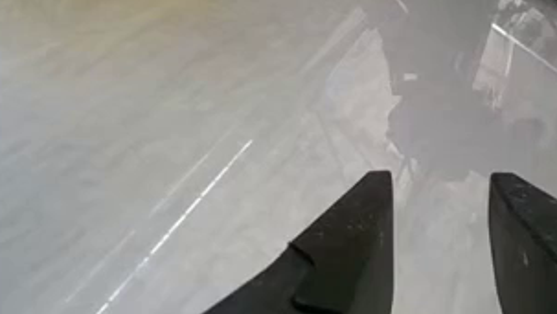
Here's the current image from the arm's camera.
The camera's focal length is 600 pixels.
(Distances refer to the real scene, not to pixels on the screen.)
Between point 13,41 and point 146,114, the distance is 6.2 centimetres.
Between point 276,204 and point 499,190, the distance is 18.1 centimetres.
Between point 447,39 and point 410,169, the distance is 16.9 centimetres.
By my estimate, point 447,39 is 44.6 centimetres from the camera.
